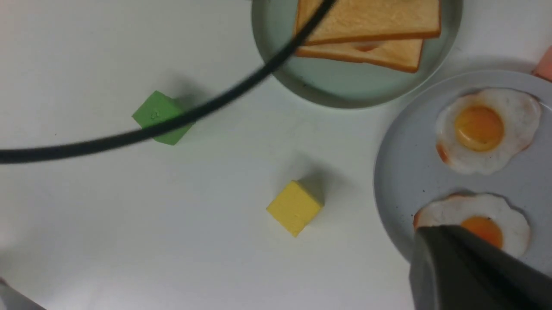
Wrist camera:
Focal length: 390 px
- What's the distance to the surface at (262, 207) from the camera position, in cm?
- The camera is 37.3 cm from the surface at (262, 207).
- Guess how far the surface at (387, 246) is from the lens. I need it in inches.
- Close to 13.8 in.
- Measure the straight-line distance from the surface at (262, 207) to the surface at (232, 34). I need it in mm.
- About 175 mm apart.
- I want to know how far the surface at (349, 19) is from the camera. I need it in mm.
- Somewhere near 320 mm.
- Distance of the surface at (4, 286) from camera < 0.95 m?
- Yes
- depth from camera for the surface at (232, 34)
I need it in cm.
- 39.0 cm, roughly.
